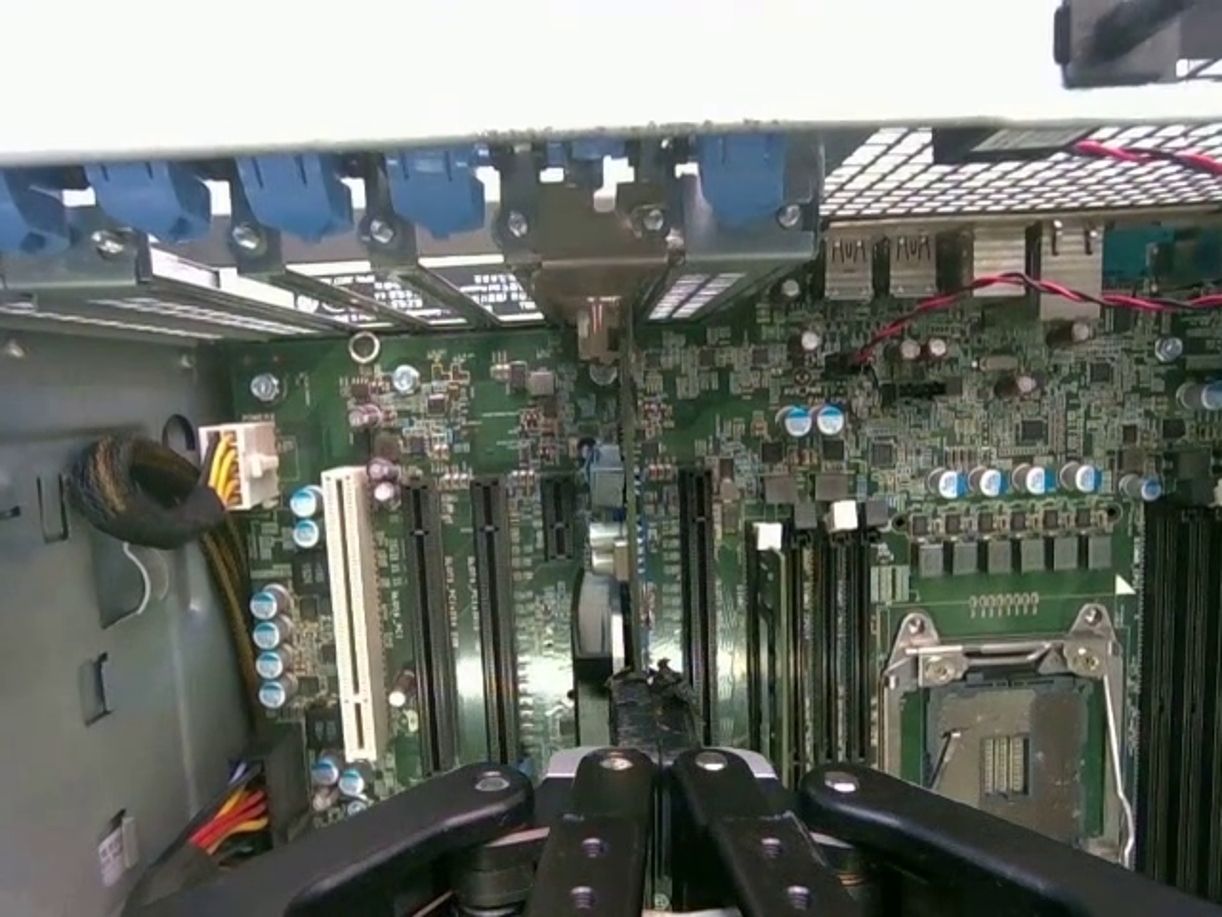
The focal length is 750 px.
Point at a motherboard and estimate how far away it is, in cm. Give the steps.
Pixel: (875, 539)
Endpoints: (249, 523), (1144, 568)
Apparent size = sqrt((1144 - 249)**2 + (568 - 523)**2) = 896 px
Physical size ~ 27.4 cm
Depth = focal length * physical size / apparent size = 750 * 27.4 / 896 = 22.9 cm
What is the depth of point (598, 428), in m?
0.224
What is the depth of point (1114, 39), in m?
0.072
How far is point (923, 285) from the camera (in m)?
0.206
